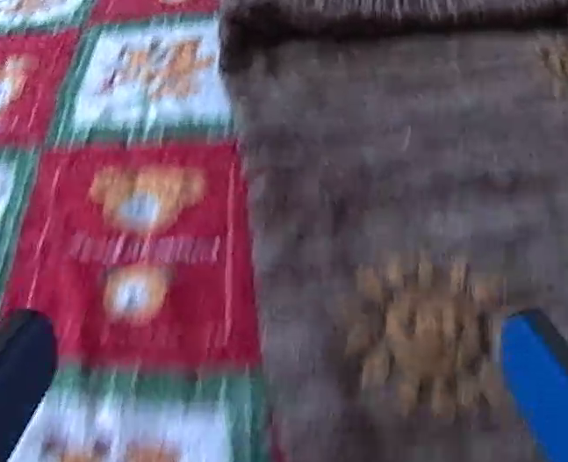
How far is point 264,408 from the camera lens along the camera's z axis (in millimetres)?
151

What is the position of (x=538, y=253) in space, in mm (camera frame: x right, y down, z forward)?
(86, 10, 168)

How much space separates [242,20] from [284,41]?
2.2 centimetres

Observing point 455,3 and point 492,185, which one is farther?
point 455,3

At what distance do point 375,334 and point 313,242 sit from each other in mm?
38

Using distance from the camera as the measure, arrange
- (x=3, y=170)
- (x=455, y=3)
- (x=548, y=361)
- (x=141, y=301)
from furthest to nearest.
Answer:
(x=455, y=3) > (x=3, y=170) > (x=141, y=301) > (x=548, y=361)

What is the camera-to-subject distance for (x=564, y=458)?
8.0cm

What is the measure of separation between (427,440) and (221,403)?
0.06m

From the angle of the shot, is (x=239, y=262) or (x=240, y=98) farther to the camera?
(x=240, y=98)

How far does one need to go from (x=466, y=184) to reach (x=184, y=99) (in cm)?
12.4

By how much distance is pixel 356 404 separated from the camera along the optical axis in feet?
0.48

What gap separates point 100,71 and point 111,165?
6.7 centimetres

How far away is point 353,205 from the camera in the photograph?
184mm

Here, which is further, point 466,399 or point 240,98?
point 240,98

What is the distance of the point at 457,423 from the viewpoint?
0.460 ft

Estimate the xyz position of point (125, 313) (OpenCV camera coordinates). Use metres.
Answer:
(-0.051, 0.028, 0.170)

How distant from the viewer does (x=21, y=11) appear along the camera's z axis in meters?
0.29

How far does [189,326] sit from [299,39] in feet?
0.48

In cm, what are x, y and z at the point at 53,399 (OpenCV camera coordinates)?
(-7.1, 5.5, 15.3)

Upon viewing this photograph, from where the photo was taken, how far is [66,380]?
0.514ft

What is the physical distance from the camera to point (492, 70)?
0.22 metres

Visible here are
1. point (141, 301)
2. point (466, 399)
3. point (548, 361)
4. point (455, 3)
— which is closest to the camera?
point (548, 361)

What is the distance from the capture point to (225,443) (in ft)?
0.48
